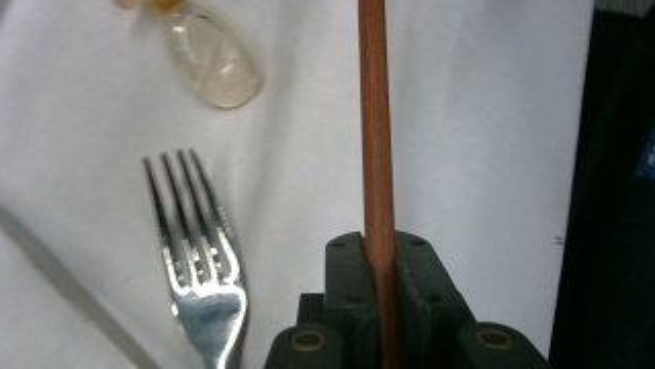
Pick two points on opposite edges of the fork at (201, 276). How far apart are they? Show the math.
Actual span ≈ 2.3 cm
Opposite edges: (171, 282), (239, 269)
Span in pixels = √((239 - 171)² + (282 - 269)²) = 69 px
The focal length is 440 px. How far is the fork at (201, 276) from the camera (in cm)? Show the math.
Distance from the camera = focal length · actual span / span in pixels = 440 · 2.3 / 69 = 14.7 cm
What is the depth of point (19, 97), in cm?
15.5
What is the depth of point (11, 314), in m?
0.14
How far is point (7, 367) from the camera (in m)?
0.14
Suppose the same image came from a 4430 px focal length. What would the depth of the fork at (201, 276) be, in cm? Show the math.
Distance from the camera = focal length · actual span / span in pixels = 4430 · 2.3 / 69 = 147.7 cm
